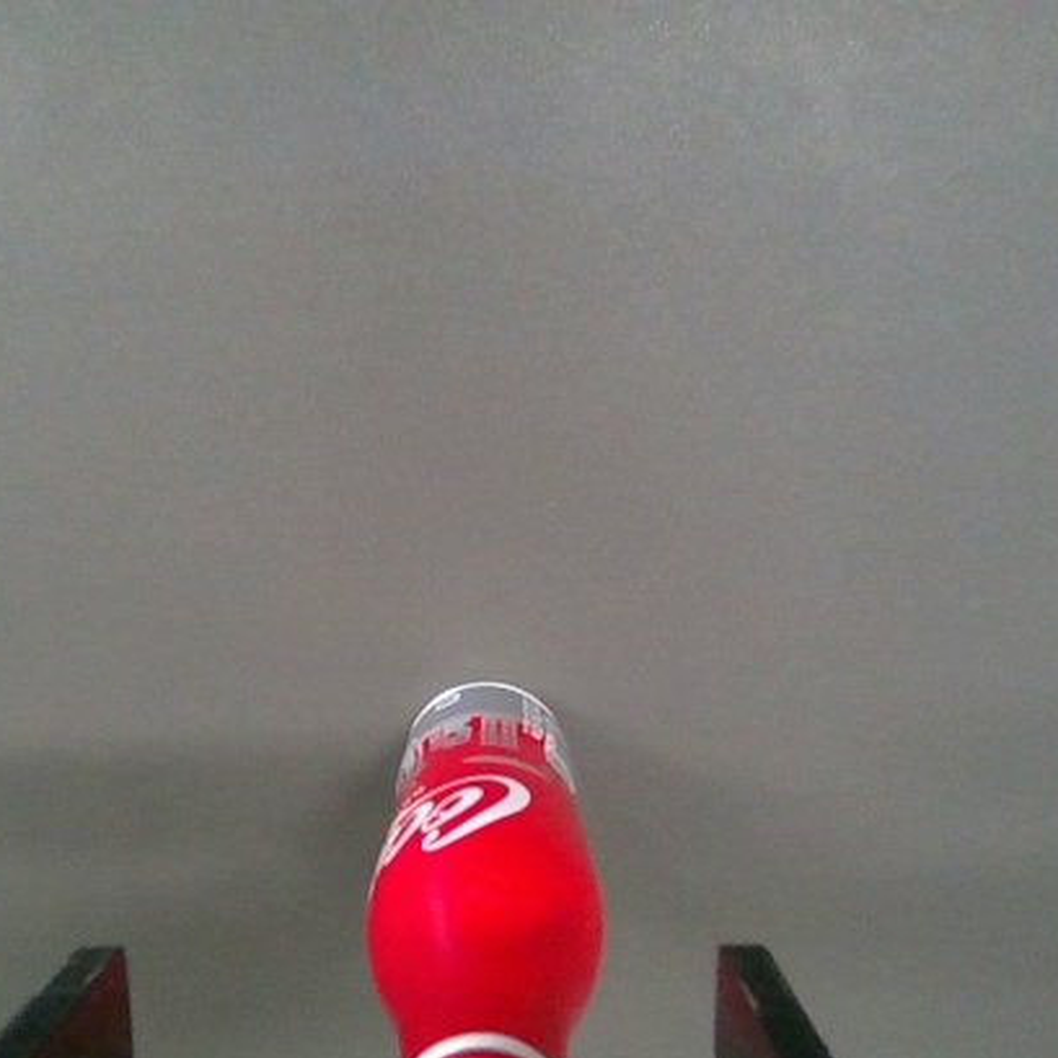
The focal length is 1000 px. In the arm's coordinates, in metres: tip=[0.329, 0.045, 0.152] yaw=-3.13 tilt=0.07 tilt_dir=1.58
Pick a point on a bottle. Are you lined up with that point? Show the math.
Bottle: at (482, 1023)
Where the gripper would land: (431, 803)
Offset right in the picture ≈ 0.011 m
Offset up in the picture ≈ -0.016 m
Picture right, in the arm's axes = (cos(yaw), sin(yaw)) = (cos(-3.13), sin(-3.13)) = (-1.000, -0.012)
Picture up, in the arm's axes = (-sin(yaw), cos(yaw)) = (0.012, -1.000)
Move = offset right × picture right + offset up × picture up = 0.011 × (-1.000, -0.012) + (-0.016) × (0.012, -1.000) = (-0.011, 0.016) m
Target = tip + move = (0.329, 0.045) + (-0.011, 0.016) = (0.318, 0.061) m
Length of the move = √((-0.011)² + 0.016²) = 0.019 m
Lined up (within 0.02 m)? 0.019 < 0.02, so yes
